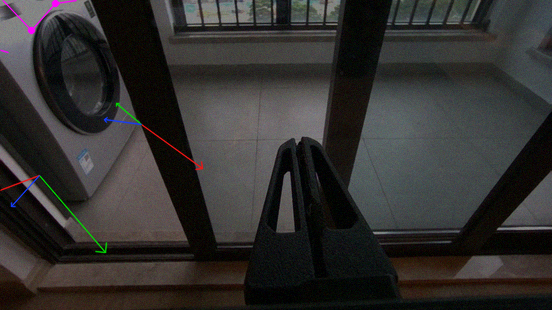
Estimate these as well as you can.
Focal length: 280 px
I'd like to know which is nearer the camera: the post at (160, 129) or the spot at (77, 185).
The post at (160, 129).
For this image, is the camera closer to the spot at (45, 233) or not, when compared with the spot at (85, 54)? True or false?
True.
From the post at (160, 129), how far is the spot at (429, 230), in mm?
871 millimetres.
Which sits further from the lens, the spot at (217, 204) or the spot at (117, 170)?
The spot at (117, 170).
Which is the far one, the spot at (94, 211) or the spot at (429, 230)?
The spot at (94, 211).
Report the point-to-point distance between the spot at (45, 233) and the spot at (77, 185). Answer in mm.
261 millimetres.
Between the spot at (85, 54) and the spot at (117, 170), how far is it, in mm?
588 millimetres.
